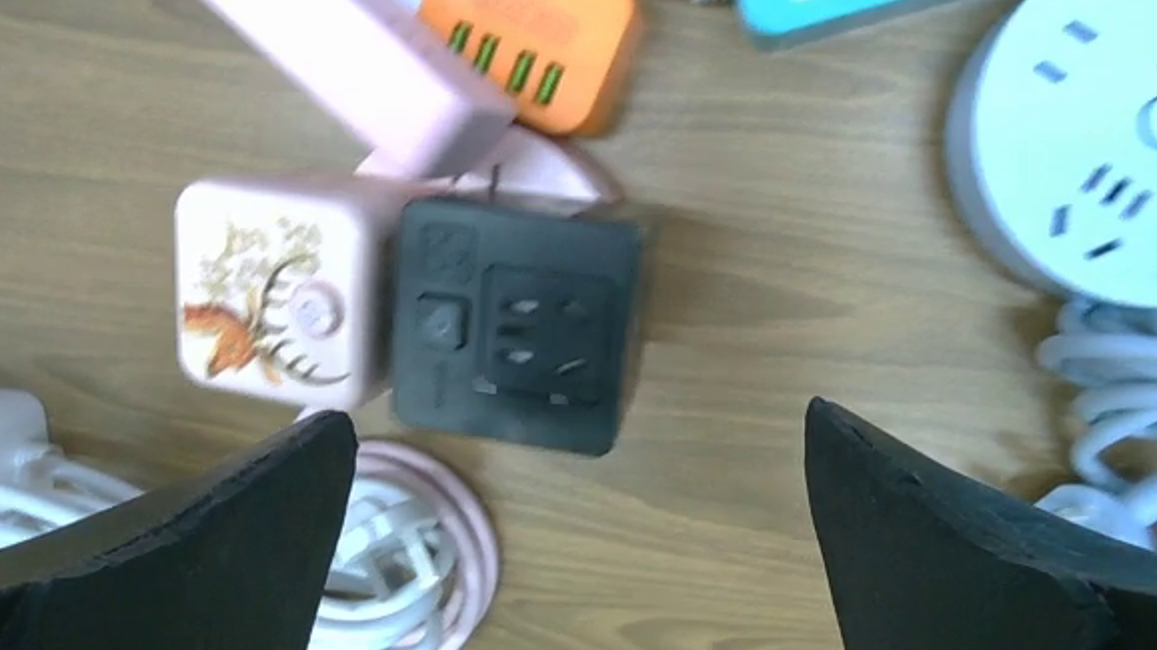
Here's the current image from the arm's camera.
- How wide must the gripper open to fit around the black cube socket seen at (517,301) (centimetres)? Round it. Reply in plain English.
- Measured across, the black cube socket seen at (517,301) comes to 6cm.
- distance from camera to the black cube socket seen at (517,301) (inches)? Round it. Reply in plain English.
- The range from the camera to the black cube socket seen at (517,301) is 7in.
